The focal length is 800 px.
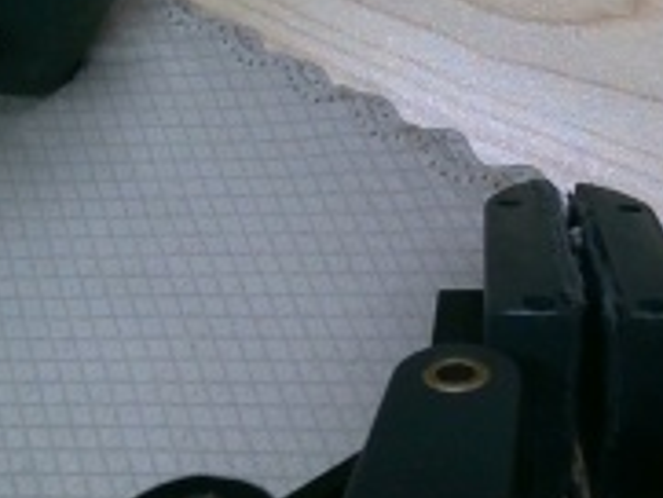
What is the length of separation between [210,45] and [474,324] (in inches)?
3.12

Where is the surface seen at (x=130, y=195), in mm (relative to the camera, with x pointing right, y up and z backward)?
(-31, 8, -134)

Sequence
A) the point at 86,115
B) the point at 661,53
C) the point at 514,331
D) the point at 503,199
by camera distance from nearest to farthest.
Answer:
1. the point at 514,331
2. the point at 503,199
3. the point at 661,53
4. the point at 86,115

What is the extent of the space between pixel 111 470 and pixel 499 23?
0.288ft

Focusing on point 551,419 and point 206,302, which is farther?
point 206,302

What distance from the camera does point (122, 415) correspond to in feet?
0.390

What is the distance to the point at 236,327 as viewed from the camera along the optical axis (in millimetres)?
121

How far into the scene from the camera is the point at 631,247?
0.079 metres

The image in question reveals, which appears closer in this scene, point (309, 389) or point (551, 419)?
point (551, 419)

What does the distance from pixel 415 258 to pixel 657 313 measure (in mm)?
40

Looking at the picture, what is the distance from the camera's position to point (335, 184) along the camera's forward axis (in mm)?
120

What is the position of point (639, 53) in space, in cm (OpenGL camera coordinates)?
(4.9, 3.2, -12.0)

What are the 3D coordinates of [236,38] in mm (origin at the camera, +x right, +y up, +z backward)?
(-15, 36, -140)

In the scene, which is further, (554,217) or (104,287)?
(104,287)

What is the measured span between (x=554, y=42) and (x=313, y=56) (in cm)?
4.0

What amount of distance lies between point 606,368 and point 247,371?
2.32 inches

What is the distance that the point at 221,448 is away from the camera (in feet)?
0.351

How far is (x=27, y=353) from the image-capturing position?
12.8 centimetres

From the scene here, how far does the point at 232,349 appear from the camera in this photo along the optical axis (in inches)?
4.70

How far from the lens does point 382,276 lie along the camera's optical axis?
0.105 m

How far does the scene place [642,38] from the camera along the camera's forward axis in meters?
0.121

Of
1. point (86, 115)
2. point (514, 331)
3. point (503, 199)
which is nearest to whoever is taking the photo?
point (514, 331)
